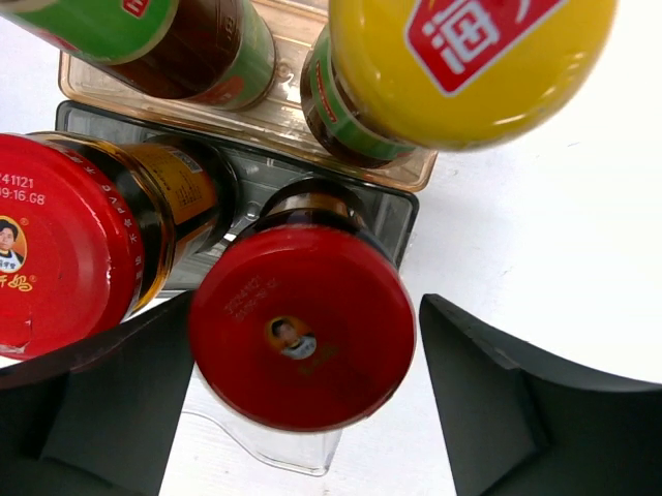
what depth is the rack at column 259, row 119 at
About 8.0 in from the camera.
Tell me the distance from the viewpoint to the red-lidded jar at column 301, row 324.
It's about 4.4 in away.
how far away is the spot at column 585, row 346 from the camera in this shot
10.4 in from the camera.
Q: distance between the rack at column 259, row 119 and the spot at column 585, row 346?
Somewhere around 9.8 in.
